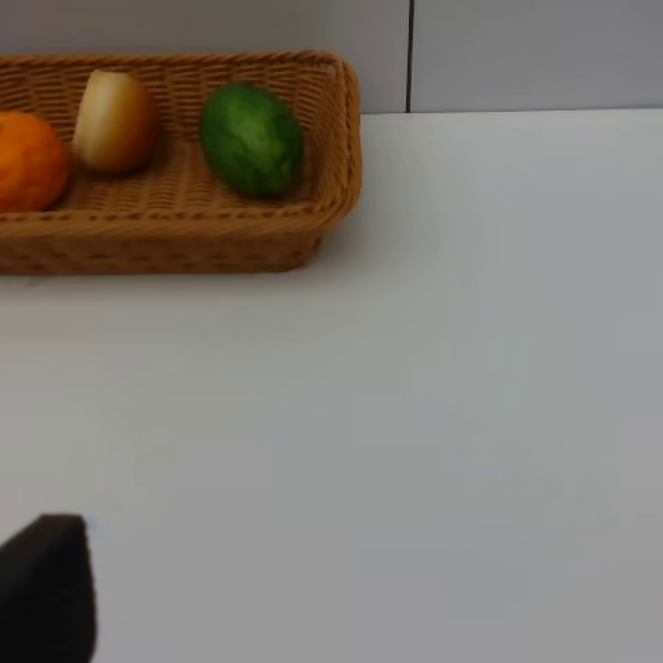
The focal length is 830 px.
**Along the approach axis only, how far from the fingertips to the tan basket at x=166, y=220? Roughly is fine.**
Approx. 38 centimetres

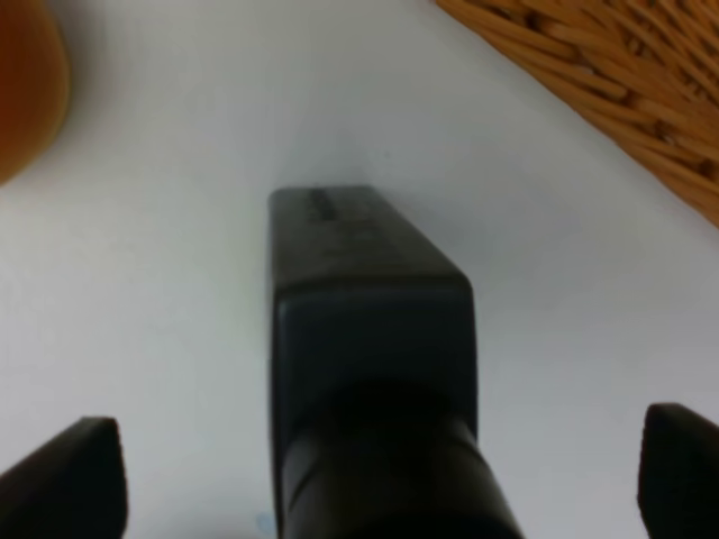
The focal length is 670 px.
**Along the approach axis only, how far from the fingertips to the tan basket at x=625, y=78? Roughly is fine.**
Approx. 5 centimetres

